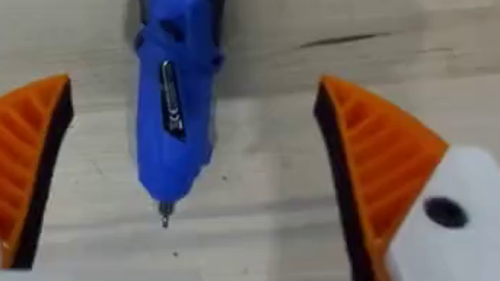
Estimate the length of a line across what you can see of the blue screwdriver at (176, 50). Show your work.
Physical size ≈ 5.1 cm
Edges: (136, 50), (219, 50)
Apparent size = 219 - 136 = 83 px
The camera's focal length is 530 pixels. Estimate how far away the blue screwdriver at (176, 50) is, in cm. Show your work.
Distance = focal length * physical size / apparent size = 530 * 5.1 / 83 = 32.6 cm
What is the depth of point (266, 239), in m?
0.386
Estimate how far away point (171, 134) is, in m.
0.327
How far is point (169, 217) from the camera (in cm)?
38.6
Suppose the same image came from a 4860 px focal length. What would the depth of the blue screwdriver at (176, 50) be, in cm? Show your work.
Distance = focal length * physical size / apparent size = 4860 * 5.1 / 83 = 298.6 cm
